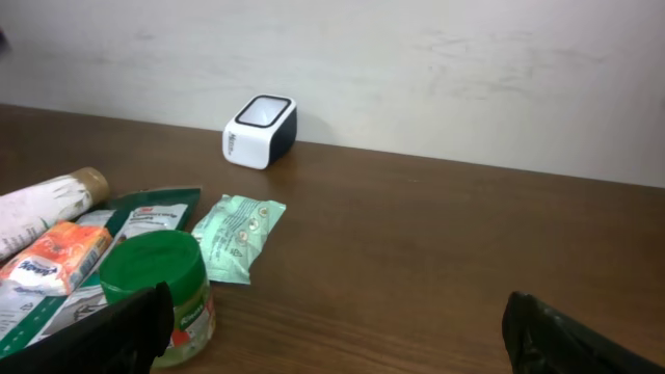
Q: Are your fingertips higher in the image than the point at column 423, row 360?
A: Yes
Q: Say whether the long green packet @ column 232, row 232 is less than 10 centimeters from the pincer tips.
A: No
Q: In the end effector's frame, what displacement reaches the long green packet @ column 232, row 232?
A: Left: 9.9 centimeters, then down: 11.1 centimeters, then forward: 21.5 centimeters
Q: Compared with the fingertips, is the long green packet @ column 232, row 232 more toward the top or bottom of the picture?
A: Top
